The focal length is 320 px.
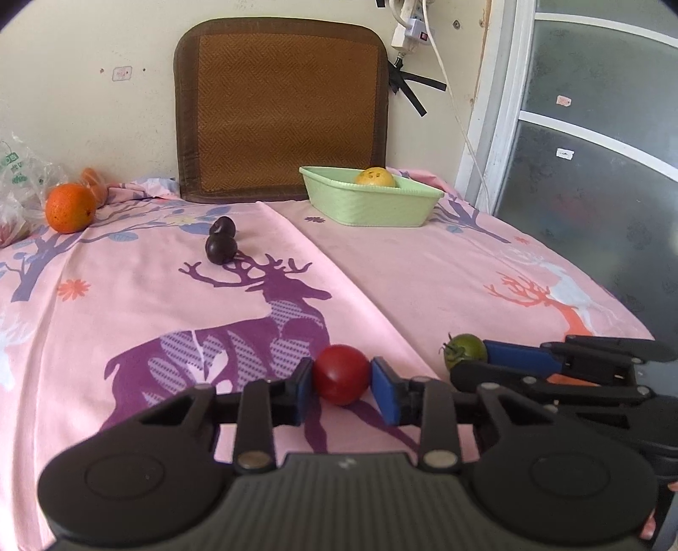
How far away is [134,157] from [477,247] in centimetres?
54.7

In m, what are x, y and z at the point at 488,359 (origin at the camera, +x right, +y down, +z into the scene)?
(0.086, 0.041, 0.176)

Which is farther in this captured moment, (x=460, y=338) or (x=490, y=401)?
(x=460, y=338)

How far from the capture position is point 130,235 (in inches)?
10.81

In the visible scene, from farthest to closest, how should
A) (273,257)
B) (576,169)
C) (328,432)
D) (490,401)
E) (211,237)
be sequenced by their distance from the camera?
(576,169) → (273,257) → (211,237) → (328,432) → (490,401)

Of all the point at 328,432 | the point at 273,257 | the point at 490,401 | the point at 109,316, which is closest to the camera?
the point at 490,401

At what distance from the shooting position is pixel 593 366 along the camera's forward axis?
0.142m

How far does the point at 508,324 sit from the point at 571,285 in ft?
0.656

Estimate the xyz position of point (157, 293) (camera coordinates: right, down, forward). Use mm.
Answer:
(-137, 1, 201)

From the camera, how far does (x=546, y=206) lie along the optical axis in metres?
0.557

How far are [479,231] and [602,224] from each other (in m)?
0.284

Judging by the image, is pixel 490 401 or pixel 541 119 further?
pixel 541 119

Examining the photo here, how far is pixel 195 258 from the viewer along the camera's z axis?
0.252m

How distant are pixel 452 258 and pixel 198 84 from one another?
1.502 ft

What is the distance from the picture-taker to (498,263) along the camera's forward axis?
354 millimetres

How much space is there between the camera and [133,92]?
339mm

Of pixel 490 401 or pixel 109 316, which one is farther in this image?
pixel 109 316

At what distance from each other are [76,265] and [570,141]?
2.596 ft

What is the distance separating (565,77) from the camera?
42.2 cm

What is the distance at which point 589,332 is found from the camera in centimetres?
25.8

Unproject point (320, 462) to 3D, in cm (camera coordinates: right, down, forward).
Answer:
(-0.5, 3.5, 5.8)

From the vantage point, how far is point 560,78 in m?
0.433

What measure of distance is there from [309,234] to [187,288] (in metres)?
0.155
